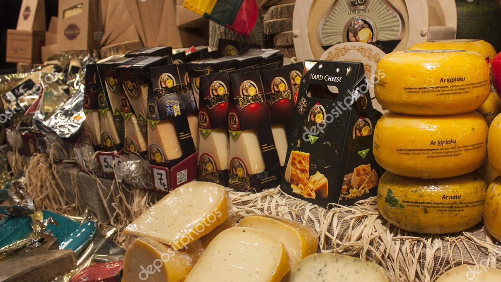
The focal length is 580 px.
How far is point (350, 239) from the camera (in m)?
0.89
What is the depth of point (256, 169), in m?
1.08
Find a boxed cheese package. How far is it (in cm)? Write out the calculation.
Location: (331, 136)
Edges: (328, 204), (335, 61)
Size in the image = √((335 − 328)² + (204 − 61)²) = 143 px
Real size ≈ 23.9 cm
Depth = focal length × real size ÷ size in the image = 580 × 23.9 ÷ 143 = 96.9 cm
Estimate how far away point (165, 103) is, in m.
1.10
